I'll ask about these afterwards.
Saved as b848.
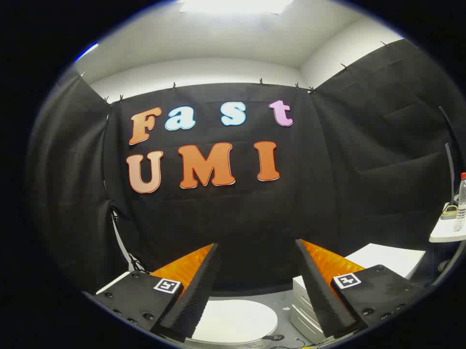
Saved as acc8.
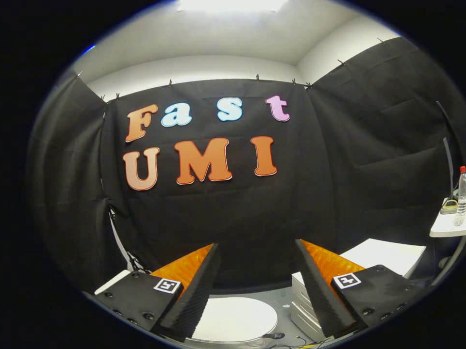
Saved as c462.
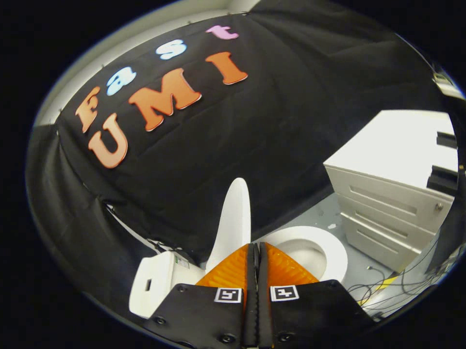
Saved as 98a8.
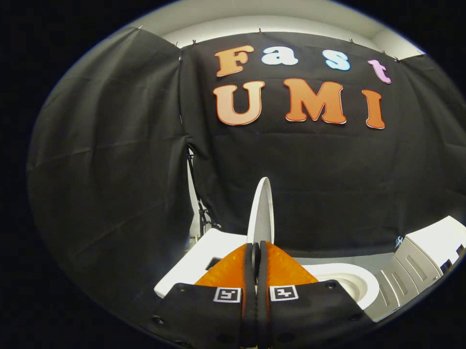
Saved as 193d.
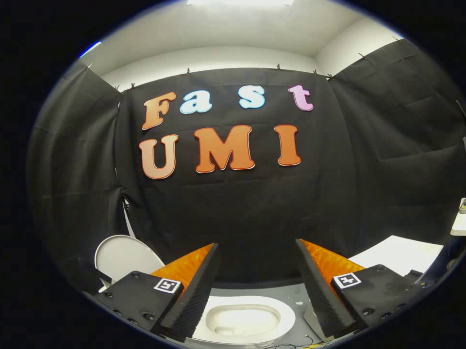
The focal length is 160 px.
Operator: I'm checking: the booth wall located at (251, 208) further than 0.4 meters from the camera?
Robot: yes
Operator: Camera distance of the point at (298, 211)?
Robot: roughly 0.984 meters
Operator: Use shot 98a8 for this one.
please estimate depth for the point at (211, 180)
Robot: roughly 1.162 meters
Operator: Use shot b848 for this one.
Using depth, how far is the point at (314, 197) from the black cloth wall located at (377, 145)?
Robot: roughly 0.679 meters
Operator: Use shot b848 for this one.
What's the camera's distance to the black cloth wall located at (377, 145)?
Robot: roughly 0.750 meters
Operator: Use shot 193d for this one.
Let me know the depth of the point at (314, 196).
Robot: roughly 0.985 meters
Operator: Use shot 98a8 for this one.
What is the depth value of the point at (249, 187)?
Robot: roughly 1.040 meters
